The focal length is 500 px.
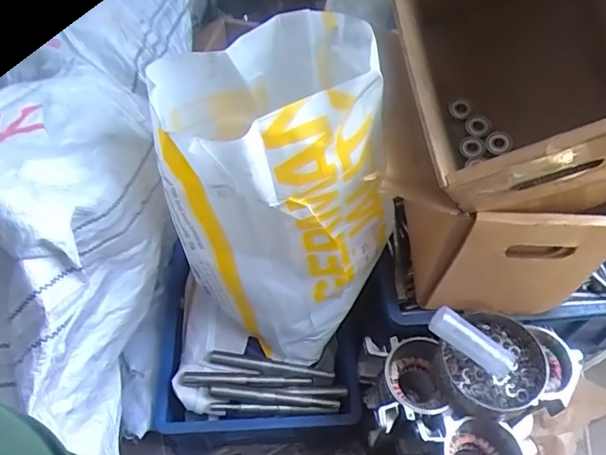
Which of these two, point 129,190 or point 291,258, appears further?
point 291,258

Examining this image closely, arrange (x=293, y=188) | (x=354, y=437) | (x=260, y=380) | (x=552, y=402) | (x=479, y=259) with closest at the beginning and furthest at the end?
(x=293, y=188), (x=479, y=259), (x=552, y=402), (x=260, y=380), (x=354, y=437)

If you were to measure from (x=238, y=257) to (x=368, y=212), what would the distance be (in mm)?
168

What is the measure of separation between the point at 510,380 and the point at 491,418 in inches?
2.09

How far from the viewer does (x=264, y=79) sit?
612 mm

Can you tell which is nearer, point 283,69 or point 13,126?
point 13,126

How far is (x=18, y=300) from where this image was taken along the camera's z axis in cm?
41.8

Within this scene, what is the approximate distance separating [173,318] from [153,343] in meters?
0.052

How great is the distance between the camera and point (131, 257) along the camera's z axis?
55.8cm

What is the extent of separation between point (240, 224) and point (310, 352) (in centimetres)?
27.6

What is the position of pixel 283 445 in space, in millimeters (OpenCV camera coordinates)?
(-33, 362, 833)

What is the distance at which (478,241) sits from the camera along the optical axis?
53.6 cm

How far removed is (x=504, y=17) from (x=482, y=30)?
31 millimetres

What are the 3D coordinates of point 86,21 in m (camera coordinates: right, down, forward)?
(-0.309, -0.294, 0.716)

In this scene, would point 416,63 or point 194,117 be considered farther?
point 194,117

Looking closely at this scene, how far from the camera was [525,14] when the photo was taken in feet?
2.149

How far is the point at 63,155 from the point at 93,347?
0.202 meters

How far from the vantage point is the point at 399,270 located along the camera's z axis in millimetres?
690

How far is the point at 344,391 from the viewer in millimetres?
742

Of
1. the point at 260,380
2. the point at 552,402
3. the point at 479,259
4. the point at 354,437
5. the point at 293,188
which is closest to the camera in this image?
the point at 293,188

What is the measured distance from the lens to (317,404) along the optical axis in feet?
2.392

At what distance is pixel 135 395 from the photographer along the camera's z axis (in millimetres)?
771

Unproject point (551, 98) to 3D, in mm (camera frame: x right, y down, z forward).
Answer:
(361, -187, 724)
